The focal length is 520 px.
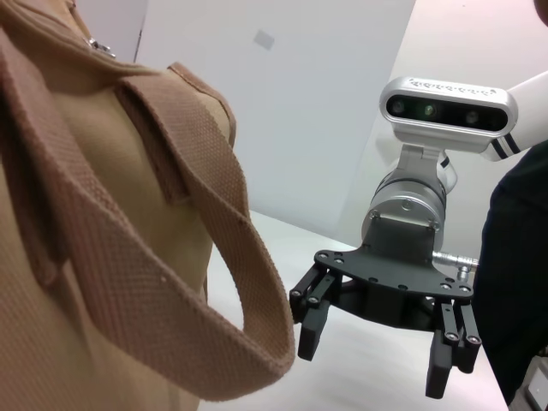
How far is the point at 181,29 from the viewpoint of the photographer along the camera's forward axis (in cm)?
88.1

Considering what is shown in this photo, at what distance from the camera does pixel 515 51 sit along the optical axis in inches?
69.84

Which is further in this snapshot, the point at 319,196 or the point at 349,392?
the point at 319,196

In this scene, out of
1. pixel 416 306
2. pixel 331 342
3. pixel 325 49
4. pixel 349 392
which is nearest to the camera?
pixel 416 306

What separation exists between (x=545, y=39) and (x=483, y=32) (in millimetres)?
201

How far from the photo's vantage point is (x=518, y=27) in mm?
1757

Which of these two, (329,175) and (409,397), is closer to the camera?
(409,397)

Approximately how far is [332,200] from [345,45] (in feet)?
0.831

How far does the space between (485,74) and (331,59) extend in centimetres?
117.7

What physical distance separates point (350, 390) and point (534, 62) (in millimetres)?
1700

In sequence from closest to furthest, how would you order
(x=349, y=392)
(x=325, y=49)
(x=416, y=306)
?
1. (x=416, y=306)
2. (x=349, y=392)
3. (x=325, y=49)

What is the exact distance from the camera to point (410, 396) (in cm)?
45.0

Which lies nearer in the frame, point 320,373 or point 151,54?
point 320,373

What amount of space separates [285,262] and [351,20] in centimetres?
40.4

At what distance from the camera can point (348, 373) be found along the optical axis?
454 mm

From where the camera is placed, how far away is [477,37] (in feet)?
5.860

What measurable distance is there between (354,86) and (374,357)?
1.592 ft

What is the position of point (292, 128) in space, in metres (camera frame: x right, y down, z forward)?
(0.041, -0.133, 0.879)

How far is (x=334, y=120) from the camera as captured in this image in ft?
2.830

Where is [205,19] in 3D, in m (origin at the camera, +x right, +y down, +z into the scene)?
(-0.103, -0.312, 0.869)

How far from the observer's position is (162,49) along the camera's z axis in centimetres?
89.6

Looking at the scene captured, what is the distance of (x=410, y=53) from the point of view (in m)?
1.840

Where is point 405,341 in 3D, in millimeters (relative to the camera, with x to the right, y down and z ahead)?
(145, 141, 554)
